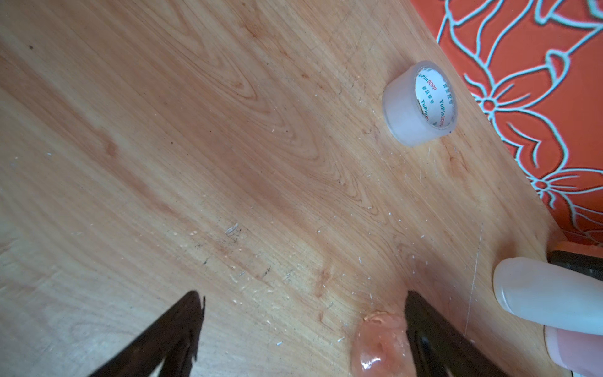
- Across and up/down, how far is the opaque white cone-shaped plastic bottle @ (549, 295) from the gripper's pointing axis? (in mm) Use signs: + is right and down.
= (334, 171)
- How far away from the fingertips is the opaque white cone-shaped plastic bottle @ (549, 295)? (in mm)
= 397
